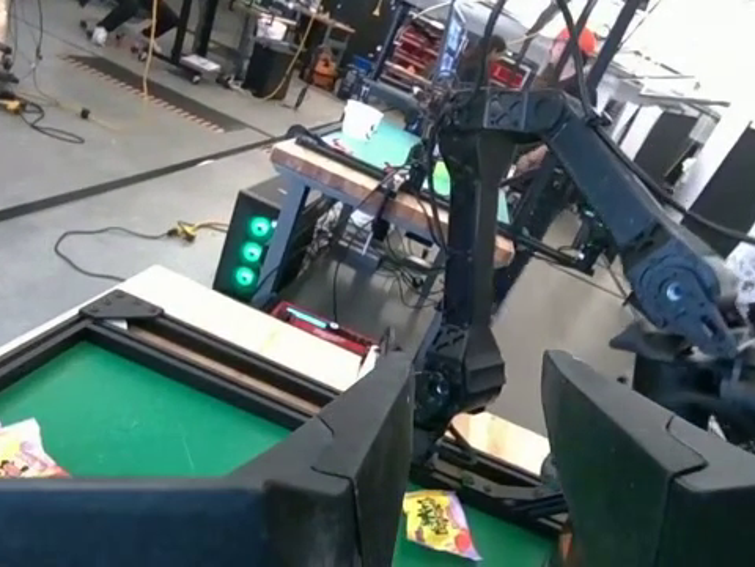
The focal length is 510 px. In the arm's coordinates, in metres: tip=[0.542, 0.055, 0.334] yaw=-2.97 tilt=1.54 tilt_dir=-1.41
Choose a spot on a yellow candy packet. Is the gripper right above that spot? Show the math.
Yellow candy packet: at (431, 506)
Where the gripper would land: below the picture
Error right in the picture ≈ 0.109 m
Error up in the picture ≈ 0.295 m
Picture right, in the arm's axes = (cos(yaw), sin(yaw)) = (cos(-2.97), sin(-2.97)) = (-0.985, -0.171)
Picture up, in the arm's axes = (-sin(yaw), cos(yaw)) = (0.171, -0.985)
Move = error right × picture right + error up × picture up = 0.109 × (-0.985, -0.171) + 0.295 × (0.171, -0.985) = (-0.057, -0.309) m
Goal = tip + move = (0.542, 0.055) + (-0.057, -0.309) = (0.485, -0.254) m
Distance to move = √((-0.057)² + (-0.309)²) = 0.314 m
Lined up (within 0.02 m)? 0.314 ≥ 0.02, so no
